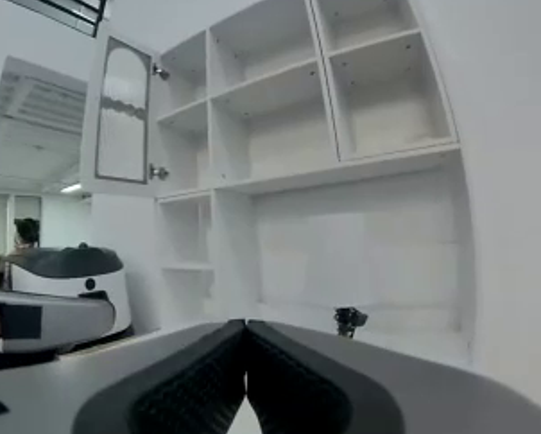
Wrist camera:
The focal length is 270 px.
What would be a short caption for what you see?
Empty white shelves above a gripper

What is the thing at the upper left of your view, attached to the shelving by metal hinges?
It's an open white cabinet door with a glass panel.

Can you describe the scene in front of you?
I'm looking at a white wall unit with mostly empty shelves and a glass-panelled door hanging open on the left. Below it is a pale surface with a small dark object on it, and a white and dark grey appliance stands off to the left. My black gripper fingers are at the bottom of the view.

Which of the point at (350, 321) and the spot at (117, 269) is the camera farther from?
The spot at (117, 269)

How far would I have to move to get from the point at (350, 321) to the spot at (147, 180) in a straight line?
87.0 cm

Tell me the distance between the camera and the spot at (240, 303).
99.2 cm

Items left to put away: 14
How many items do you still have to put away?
14 items

